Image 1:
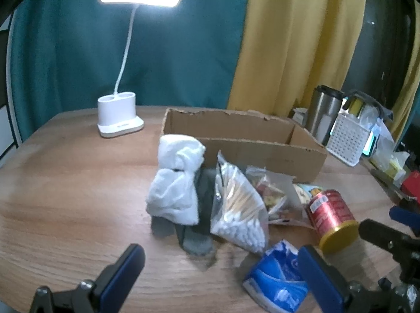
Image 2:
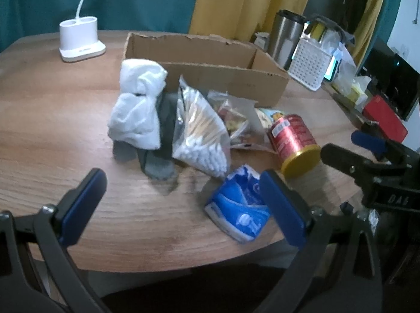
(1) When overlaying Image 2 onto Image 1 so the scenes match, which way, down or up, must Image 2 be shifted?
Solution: Down
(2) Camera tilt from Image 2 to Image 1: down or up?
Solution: Up
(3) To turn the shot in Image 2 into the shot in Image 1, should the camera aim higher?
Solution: Yes
